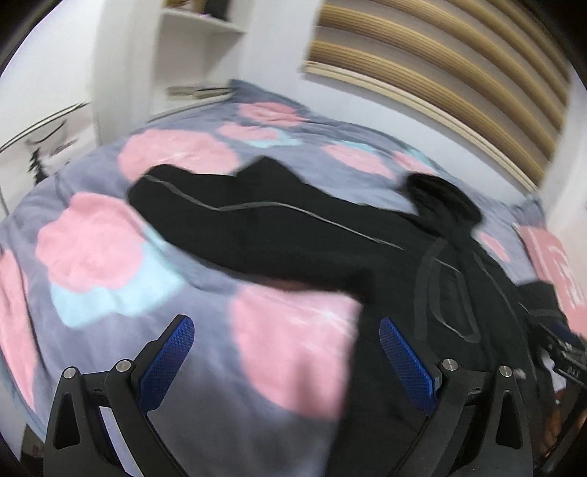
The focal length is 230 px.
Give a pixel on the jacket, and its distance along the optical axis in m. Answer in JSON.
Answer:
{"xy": [279, 235], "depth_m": 0.286}

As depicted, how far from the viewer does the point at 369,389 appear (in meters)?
0.185

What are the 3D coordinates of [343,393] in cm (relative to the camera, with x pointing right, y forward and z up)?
(5.3, 18.8, -14.1)

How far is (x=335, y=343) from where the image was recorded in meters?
0.229

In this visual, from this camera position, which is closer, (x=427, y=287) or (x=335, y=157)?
(x=427, y=287)

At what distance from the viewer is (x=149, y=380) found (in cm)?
6.1

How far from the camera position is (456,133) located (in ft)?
2.281

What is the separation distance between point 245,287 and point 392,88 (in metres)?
0.930

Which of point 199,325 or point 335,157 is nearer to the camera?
point 199,325

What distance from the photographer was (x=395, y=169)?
0.587 metres

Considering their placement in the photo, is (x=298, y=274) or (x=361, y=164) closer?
(x=298, y=274)

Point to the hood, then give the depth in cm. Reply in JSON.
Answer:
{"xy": [440, 202], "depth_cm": 50.8}

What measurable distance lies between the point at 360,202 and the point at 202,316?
34.6 cm

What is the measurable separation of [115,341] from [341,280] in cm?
27.1

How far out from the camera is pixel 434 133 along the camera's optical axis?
2.432ft

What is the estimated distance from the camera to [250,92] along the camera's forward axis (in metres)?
0.716

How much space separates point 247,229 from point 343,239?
136 mm

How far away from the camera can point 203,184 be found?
0.322 meters

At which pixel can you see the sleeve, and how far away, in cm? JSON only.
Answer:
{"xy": [205, 198], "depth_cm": 30.3}

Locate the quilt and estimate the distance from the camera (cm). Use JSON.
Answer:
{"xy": [199, 282], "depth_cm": 24.0}

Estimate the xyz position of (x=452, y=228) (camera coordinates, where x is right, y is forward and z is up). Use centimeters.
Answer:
(41.0, 46.5, 5.4)
